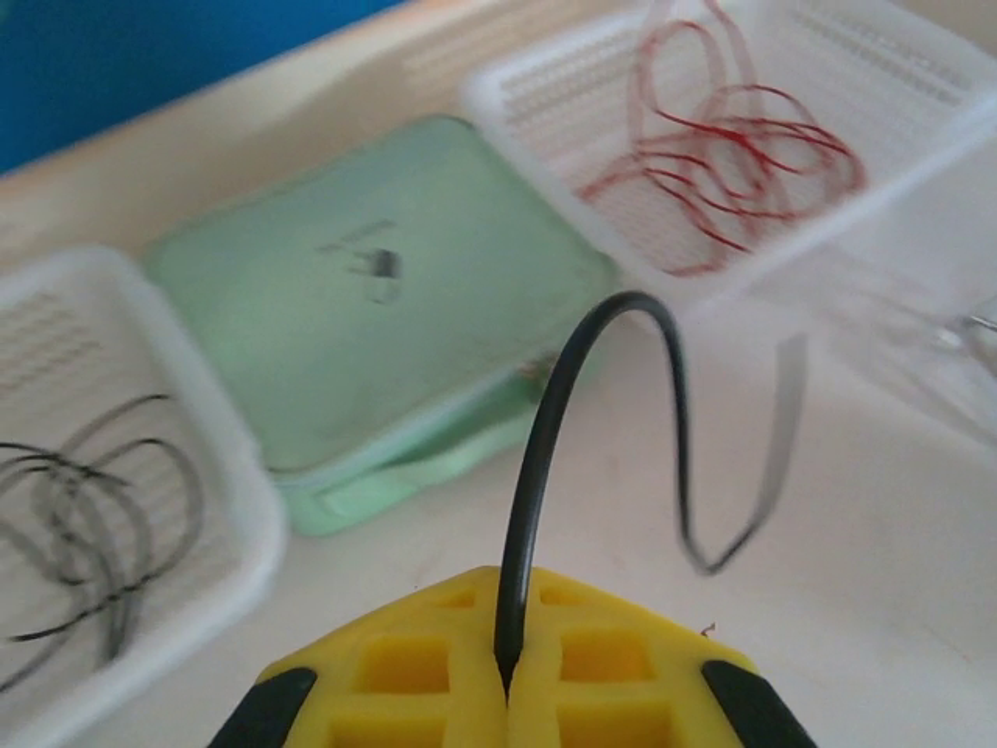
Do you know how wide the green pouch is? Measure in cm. 22.0 cm or so.
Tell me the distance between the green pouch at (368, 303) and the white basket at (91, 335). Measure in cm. 19.5 cm or so.
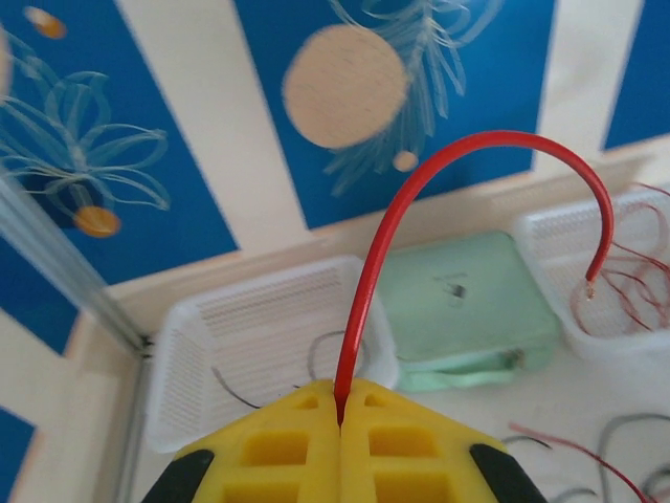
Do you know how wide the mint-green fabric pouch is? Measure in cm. 21.8 cm or so.
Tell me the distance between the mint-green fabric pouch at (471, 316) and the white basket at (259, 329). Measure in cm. 36.8 cm or so.
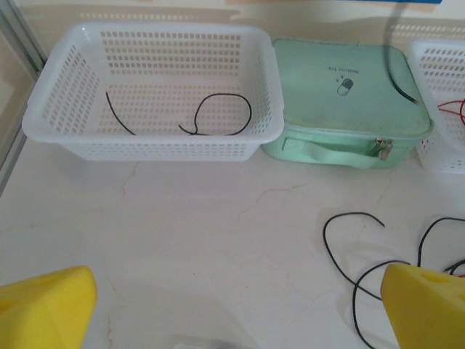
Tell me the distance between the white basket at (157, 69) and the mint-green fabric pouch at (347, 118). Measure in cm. 36.2 cm or so.
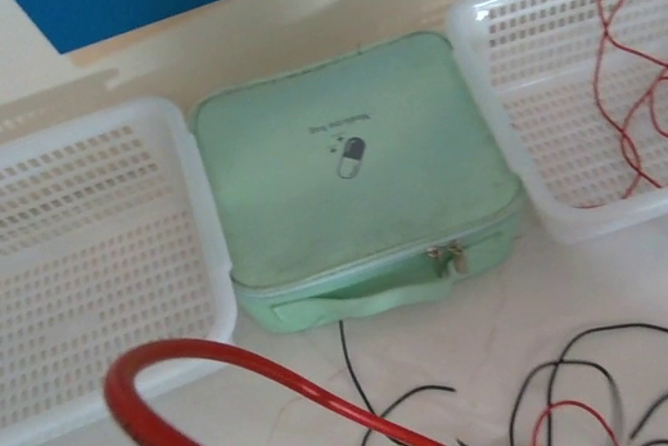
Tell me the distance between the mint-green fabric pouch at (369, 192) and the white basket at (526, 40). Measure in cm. 25.1 cm or so.
